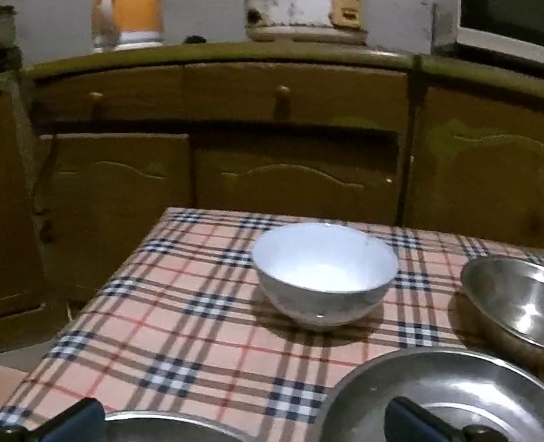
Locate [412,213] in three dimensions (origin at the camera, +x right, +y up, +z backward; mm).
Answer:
(248, 19, -748)

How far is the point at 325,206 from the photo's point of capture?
78.4 centimetres

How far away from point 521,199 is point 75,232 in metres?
0.93

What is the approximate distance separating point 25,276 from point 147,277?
2.246ft

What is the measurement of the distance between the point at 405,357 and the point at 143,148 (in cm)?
65.4

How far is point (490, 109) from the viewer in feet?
2.12

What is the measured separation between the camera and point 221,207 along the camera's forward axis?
2.732 feet

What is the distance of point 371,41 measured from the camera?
1.10 metres

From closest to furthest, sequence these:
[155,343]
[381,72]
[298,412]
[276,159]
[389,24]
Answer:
[298,412]
[155,343]
[381,72]
[276,159]
[389,24]

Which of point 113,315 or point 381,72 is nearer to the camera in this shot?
point 113,315

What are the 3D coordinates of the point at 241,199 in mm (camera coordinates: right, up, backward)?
(-57, 41, -818)

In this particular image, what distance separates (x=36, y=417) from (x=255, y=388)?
6.69 inches

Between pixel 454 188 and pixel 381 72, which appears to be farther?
pixel 454 188

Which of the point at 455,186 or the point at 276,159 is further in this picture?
the point at 276,159

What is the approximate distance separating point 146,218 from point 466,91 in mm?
652

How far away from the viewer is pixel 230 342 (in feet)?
1.20

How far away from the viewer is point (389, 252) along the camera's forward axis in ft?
1.29

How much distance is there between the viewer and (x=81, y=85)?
0.79 meters

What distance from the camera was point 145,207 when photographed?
2.812 feet

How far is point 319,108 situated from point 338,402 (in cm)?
52.3

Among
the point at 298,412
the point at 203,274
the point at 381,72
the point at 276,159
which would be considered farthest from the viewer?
the point at 276,159

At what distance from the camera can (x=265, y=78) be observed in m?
0.70

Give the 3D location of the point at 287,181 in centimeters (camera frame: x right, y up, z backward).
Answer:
(2.8, 7.1, -78.5)
